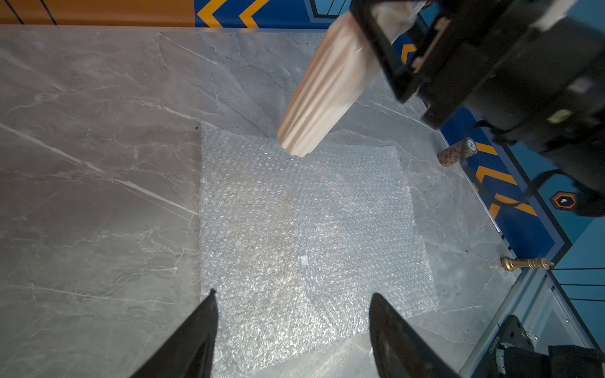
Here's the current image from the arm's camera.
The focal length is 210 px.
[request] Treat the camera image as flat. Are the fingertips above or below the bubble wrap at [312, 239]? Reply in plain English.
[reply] The fingertips appear below the bubble wrap at [312, 239] in the camera image.
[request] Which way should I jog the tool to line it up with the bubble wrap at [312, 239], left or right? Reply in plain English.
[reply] Horizontally, the bubble wrap is offset from the gripper to the right.
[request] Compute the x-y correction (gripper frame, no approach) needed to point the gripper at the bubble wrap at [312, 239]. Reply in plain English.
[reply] To line the gripper up with the bubble wrap at [312, 239] in its own frame, it should move 0.9 inches right and 5.2 inches down.
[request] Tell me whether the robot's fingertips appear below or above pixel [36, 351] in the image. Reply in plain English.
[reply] In the image, the robot's fingertips are above pixel [36, 351].
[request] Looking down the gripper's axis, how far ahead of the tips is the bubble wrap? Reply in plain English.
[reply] Depth-wise, along the approach, the bubble wrap lies in front of the fingers by 7.8 inches.
